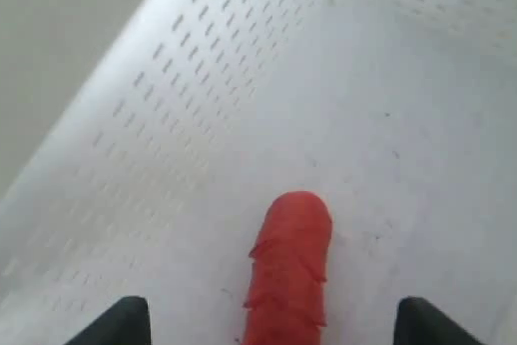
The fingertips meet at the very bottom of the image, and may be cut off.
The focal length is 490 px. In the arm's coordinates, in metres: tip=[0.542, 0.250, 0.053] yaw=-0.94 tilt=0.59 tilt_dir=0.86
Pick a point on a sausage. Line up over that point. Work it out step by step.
Sausage: at (287, 246)
Spot straight below the gripper: (293, 324)
Error right in the image: about -0.002 m
Error up in the image: about 0.028 m
Image right, in the arm's axes = (cos(yaw), sin(yaw)) = (cos(-0.94), sin(-0.94)) = (0.590, -0.808)
Image up, in the arm's axes = (-sin(yaw), cos(yaw)) = (0.808, 0.590)
Move = error right * image right + error up * image up = -0.002 * (0.590, -0.808) + 0.028 * (0.808, 0.590) = (0.021, 0.018) m
New position = tip + move = (0.542, 0.250) + (0.021, 0.018) = (0.563, 0.268) m
Distance to move = sqrt(0.021^2 + 0.018^2) = 0.028 m
Lined up already (within 0.02 m)? 0.028 >= 0.02, so no
